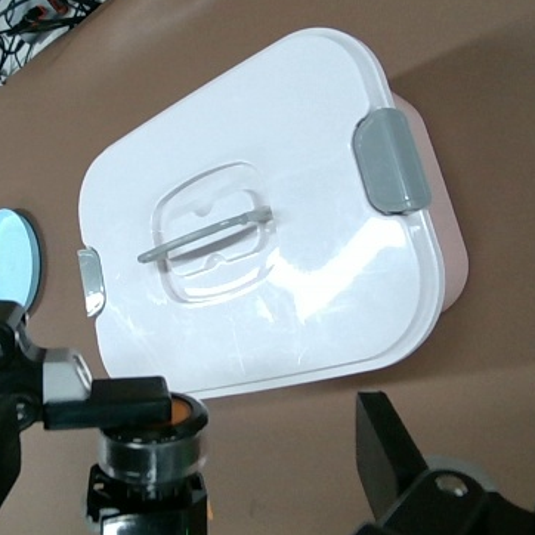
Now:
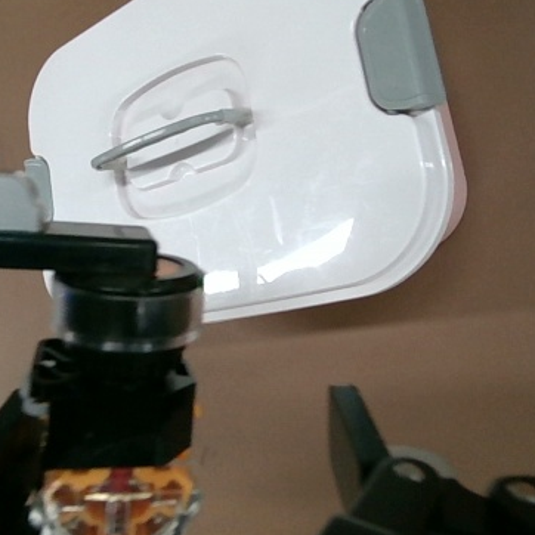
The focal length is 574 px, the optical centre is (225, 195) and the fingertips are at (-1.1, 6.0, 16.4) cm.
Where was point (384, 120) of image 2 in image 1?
[382, 220]
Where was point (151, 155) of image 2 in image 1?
[188, 248]
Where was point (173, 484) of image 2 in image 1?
out of view
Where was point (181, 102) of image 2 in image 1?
[210, 201]
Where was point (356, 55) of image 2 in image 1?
[354, 165]
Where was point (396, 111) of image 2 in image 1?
[391, 213]
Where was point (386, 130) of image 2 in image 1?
[384, 228]
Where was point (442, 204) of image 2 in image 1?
[436, 288]
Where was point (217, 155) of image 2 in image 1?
[245, 248]
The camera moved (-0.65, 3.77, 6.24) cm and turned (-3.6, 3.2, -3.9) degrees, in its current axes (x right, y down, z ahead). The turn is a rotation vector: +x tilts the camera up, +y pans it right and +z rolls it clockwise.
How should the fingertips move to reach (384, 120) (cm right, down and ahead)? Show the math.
In image 1: (382, 220)
Lens distortion: small
With the camera's turn undone = (382, 220) rotated by (3.6, -3.2, 3.9) degrees = (347, 193)
Disparity in y = 193 - 120 = 73 px
Pixels from centre = 193 - 195 = -2 px
Depth = (focal length · move down - pixels from centre · move ahead) / disparity = (574 · 3.77 - (-2) · 6.24) / 73 = (2163.98 - (-12.48)) / 73 = 2176.46 / 73 = 29.8 cm
Right of the camera = (x - centre x) · depth / focal length = (384 - 225) · 29.8 / 574 = 8.3 cm
Down from the camera = (y - centre y) · depth / focal length = (120 - 195) · 29.8 / 574 = -3.9 cm
From the fingertips = (right, down, depth) - fingertips = (8.3, -3.9, 29.8) - (-1.1, 6.0, 16.4) = (9.4, -9.9, 13.4) cm
Between the fingers? no
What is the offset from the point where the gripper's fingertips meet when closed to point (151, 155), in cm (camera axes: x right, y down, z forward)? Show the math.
In image 1: (188, 248)
Lens distortion: small
With the camera's turn undone = (188, 248) rotated by (3.6, -3.2, 3.9) degrees = (154, 208)
Disparity in y = 208 - 155 = 53 px
Pixels from centre = 208 - 195 = 13 px
Depth = (focal length · move down - pixels from centre · move ahead) / disparity = (574 · 3.77 - 13 · 6.24) / 53 = (2163.98 - 81.12) / 53 = 2082.86 / 53 = 39.3 cm
Right of the camera = (x - centre x) · depth / focal length = (151 - 225) · 39.3 / 574 = -5.1 cm
Down from the camera = (y - centre y) · depth / focal length = (155 - 195) · 39.3 / 574 = -2.7 cm
From the fingertips = (right, down, depth) - fingertips = (-5.1, -2.7, 39.3) - (-1.1, 6.0, 16.4) = (-4.0, -8.7, 22.9) cm
Between the fingers? no
